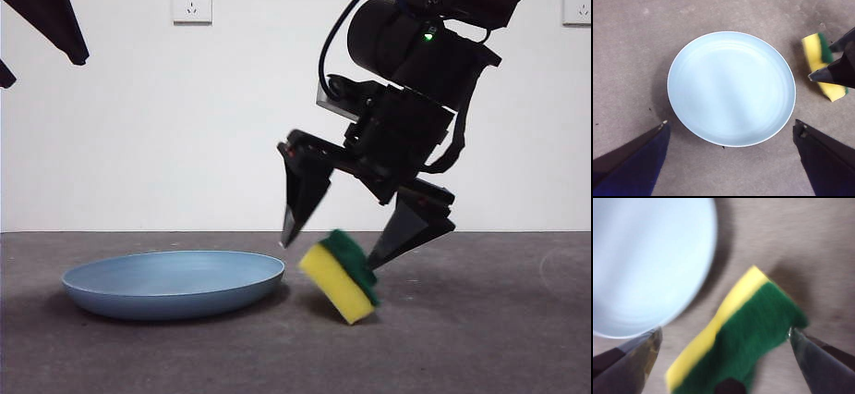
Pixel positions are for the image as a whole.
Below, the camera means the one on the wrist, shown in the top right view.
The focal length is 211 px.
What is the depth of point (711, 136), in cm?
30.0
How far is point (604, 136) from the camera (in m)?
0.297
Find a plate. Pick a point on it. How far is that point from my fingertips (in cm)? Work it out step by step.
Where the fingertips would meet: at (732, 127), depth ~ 13.3 cm
Plate: at (731, 89), depth ~ 35.0 cm
Ahead = object depth - fingertip depth = 35.0 - 13.3 = 21.7 cm
Right of the fingertips ~ -0.2 cm
Down from the fingertips ~ -1.9 cm
Straight-line distance = sqrt(ahead**2 + right**2 + down**2) = sqrt(21.7**2 + (-0.2)**2 + (-1.9)**2) = 21.8 cm
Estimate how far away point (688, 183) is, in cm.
28.6
